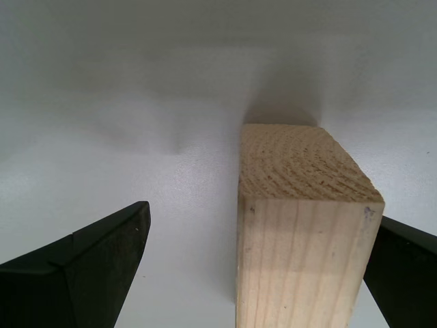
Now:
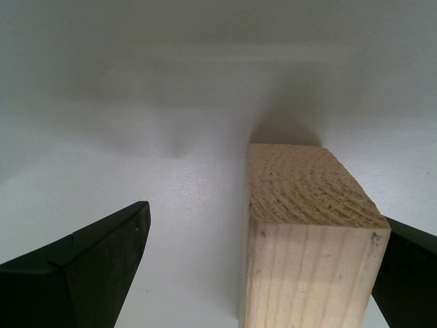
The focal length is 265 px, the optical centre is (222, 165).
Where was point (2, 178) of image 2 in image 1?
out of view
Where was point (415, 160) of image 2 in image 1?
[413, 140]
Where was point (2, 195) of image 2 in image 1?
out of view
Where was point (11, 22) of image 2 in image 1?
out of view
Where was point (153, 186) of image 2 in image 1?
[150, 184]
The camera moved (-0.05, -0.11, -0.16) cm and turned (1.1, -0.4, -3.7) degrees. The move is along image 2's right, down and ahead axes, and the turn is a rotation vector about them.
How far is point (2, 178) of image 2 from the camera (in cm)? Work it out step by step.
In image 1: out of view, so can't triangulate
Depth ~ 14.2 cm
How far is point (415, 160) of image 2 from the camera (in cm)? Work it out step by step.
In image 1: (413, 140)
Lens distortion: small
Without the rotation = (413, 140) rotated by (-1.1, 0.4, 3.7) degrees = (417, 157)
Shift in y = 157 - 160 = -3 px, too small to triangulate
Depth ~ 12.5 cm
